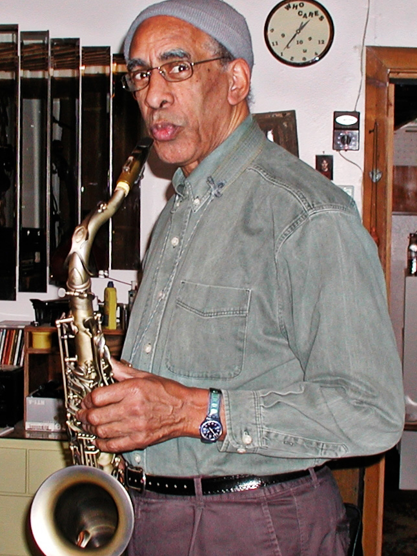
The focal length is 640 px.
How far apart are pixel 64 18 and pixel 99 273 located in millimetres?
1478

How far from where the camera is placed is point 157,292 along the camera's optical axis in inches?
51.2

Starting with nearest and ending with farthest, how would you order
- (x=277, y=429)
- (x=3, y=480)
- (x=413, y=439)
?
(x=277, y=429)
(x=3, y=480)
(x=413, y=439)

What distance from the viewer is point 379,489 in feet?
9.34

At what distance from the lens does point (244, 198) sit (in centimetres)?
125

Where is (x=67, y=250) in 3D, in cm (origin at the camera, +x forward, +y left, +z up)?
(286, 63, 12)

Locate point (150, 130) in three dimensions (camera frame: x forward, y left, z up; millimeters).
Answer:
(1333, 121, 310)

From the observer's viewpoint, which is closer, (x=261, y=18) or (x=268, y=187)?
(x=268, y=187)

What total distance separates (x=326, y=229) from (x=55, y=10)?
93.3 inches

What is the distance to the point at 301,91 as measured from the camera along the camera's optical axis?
287 cm

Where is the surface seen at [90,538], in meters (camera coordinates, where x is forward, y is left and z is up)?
(1.36, 0.25, -0.56)

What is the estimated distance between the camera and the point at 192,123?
131 centimetres

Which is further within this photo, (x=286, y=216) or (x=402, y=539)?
(x=402, y=539)

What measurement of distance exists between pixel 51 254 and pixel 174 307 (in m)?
1.89

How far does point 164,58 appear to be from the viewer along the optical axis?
50.9 inches

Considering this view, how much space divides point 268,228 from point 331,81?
6.30 feet

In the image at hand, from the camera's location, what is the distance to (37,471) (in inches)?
105

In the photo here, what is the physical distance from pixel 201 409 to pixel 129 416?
122 mm

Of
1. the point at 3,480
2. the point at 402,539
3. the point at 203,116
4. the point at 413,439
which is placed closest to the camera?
the point at 203,116

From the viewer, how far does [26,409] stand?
278 centimetres

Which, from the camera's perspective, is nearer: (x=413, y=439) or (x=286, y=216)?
(x=286, y=216)

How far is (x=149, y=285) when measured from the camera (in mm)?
1382
